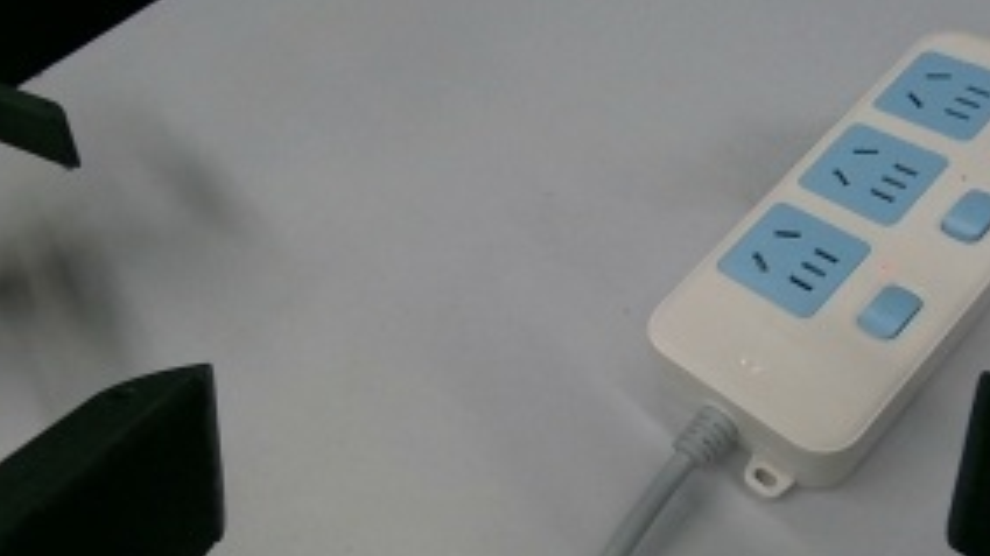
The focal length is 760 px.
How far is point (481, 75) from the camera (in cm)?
36.8
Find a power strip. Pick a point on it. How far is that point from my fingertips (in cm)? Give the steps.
Where the fingertips would meet: at (566, 376), depth ≈ 11.2 cm
Power strip: at (813, 319), depth ≈ 22.2 cm
Forward = object depth - fingertip depth = 22.2 - 11.2 = 11.0 cm
Right of the fingertips ≈ 8.1 cm
Down from the fingertips ≈ -1.0 cm
Distance = √(forward² + right² + down²) = √(11.0² + 8.1² + (-1.0)²) = 13.7 cm
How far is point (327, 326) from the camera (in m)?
0.308
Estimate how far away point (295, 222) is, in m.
0.348
